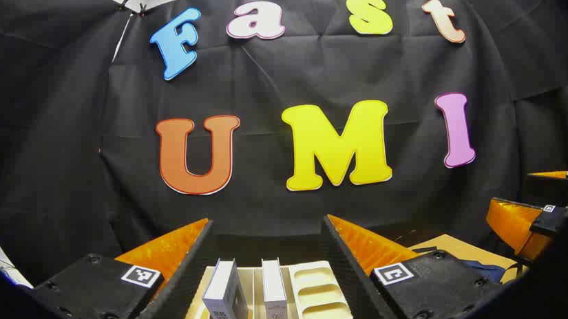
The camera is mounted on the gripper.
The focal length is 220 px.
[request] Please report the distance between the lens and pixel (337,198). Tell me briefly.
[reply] I'd say 64.4 cm.
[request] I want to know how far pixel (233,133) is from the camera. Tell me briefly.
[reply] Close to 64.0 cm.
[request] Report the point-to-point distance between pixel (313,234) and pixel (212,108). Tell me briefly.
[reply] 55.8 cm or so.
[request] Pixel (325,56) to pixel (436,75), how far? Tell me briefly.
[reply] The distance is about 41.4 cm.
